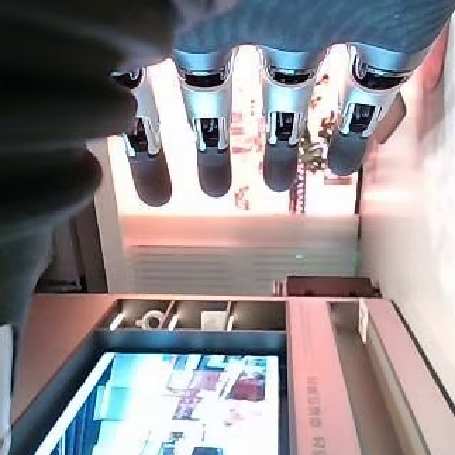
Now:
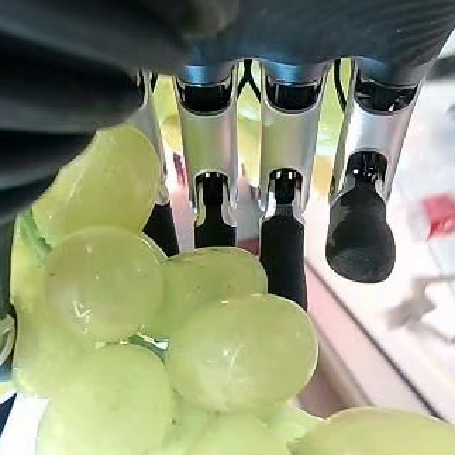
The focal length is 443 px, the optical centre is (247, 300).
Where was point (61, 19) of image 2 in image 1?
on the gripper
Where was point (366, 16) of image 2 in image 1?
on the gripper
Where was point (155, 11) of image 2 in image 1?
on the gripper
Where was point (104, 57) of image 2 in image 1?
on the gripper
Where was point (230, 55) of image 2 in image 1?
on the gripper
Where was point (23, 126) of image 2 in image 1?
on the gripper
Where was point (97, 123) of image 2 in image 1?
on the gripper
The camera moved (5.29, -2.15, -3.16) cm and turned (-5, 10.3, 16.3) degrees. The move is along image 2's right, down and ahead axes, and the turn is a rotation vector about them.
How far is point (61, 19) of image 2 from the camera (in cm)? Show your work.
Match in image 1: it moves with the camera, so can't triangulate
Depth ≈ 4.2 cm
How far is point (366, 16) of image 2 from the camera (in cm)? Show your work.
Match in image 1: it moves with the camera, so can't triangulate
Depth ≈ 6.4 cm
